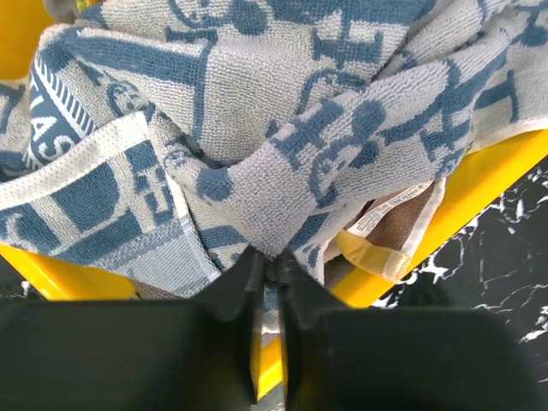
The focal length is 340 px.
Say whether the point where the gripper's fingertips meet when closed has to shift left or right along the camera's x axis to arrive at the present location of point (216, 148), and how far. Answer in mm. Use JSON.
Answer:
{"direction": "left", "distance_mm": 21}

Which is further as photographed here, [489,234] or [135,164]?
[489,234]

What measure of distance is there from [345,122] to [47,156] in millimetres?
137

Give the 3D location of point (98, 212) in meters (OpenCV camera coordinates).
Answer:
(-0.091, 0.002, 0.172)

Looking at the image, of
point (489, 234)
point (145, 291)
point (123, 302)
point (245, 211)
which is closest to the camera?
point (123, 302)

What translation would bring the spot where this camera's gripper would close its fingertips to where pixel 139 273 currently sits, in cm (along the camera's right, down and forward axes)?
(-7.1, 1.6, 3.0)

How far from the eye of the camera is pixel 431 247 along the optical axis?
0.18m

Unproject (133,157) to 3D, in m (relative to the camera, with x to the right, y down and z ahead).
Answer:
(-0.070, -0.025, 0.163)

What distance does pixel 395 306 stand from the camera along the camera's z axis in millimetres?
247

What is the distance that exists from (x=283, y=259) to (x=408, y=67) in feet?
0.28

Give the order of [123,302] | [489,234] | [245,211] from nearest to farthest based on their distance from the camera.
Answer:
[123,302] < [245,211] < [489,234]

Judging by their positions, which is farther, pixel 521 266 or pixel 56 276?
pixel 521 266

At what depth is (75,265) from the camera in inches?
6.97

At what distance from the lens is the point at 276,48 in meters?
0.12

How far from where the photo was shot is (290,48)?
0.12 metres

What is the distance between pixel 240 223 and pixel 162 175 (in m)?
0.07

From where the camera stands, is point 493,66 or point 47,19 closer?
point 493,66

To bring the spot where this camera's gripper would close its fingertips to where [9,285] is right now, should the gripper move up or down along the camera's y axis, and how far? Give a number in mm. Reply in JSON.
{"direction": "down", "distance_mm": 33}

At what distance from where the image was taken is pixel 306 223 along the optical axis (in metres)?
0.13

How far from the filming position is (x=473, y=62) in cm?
12.1

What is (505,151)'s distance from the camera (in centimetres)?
18.0

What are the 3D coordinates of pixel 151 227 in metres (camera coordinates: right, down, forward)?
(-0.066, 0.010, 0.176)

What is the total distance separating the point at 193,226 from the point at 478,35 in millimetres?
149

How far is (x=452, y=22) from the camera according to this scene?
0.12 metres

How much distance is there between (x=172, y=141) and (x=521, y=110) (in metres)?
0.18

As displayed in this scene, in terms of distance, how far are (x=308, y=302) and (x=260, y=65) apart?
0.272 feet

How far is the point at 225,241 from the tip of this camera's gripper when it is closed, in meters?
0.02
